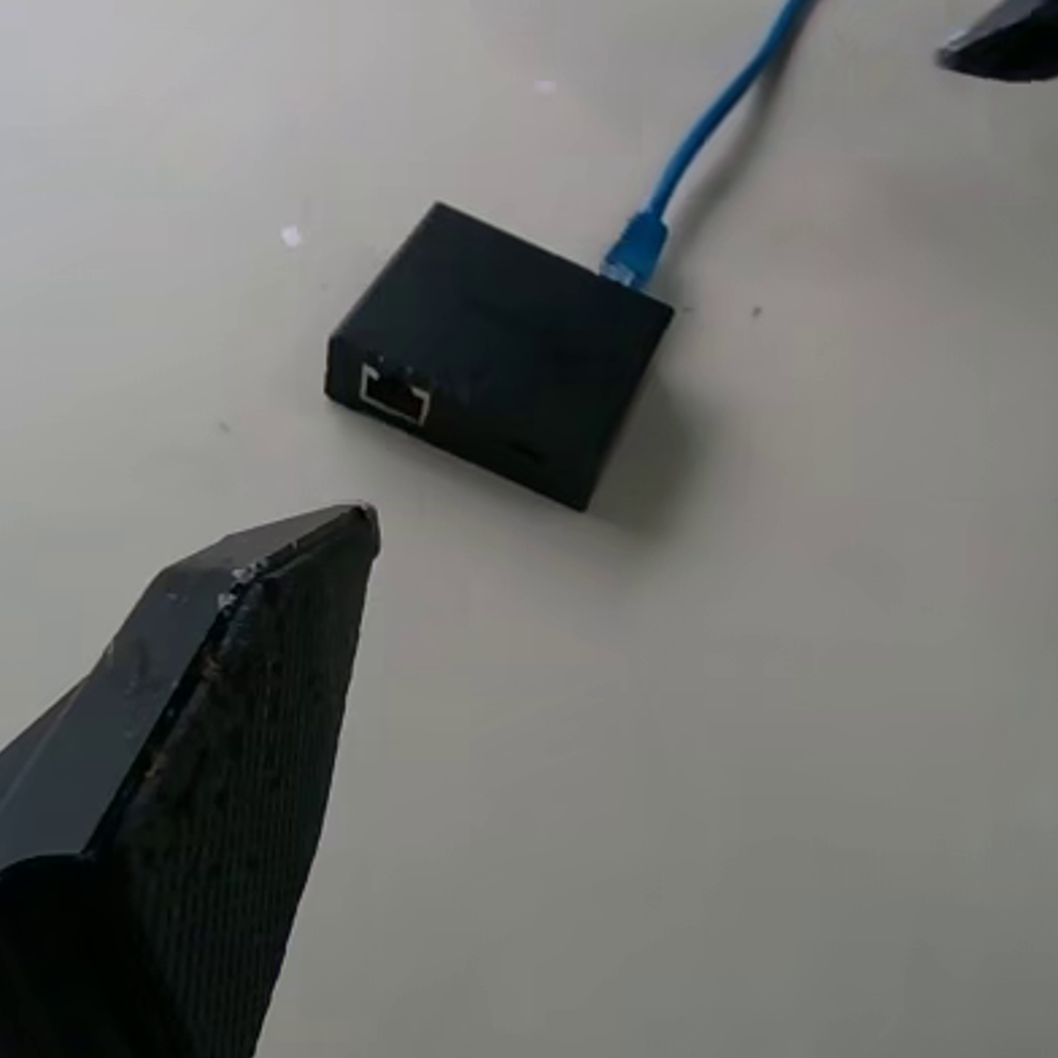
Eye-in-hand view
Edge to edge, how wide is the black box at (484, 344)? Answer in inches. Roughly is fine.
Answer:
~2 in
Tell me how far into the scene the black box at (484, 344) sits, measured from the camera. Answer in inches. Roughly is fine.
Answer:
~8 in
